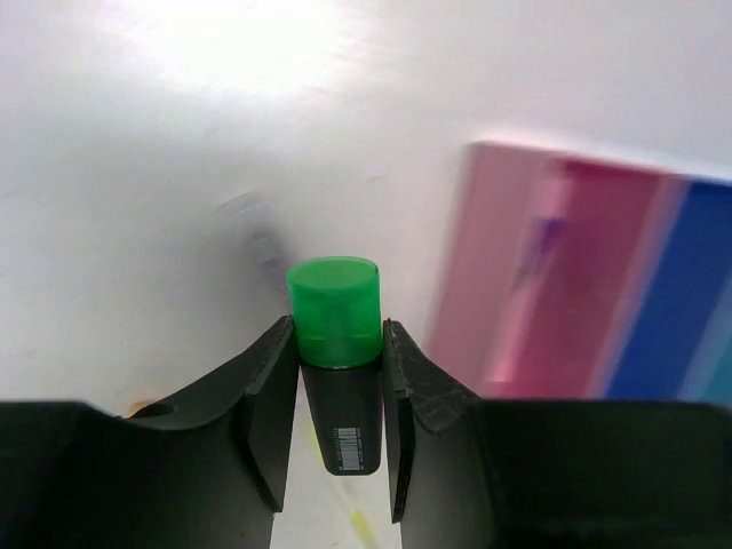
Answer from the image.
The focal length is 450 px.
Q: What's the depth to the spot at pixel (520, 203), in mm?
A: approx. 221 mm
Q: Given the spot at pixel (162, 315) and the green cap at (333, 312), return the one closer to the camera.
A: the green cap at (333, 312)
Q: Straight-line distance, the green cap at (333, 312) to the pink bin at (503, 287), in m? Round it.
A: approx. 0.14 m
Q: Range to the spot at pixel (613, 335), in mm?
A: approx. 248 mm
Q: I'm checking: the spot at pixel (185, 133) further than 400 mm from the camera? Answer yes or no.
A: no
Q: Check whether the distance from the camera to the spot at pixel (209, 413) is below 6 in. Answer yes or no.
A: yes
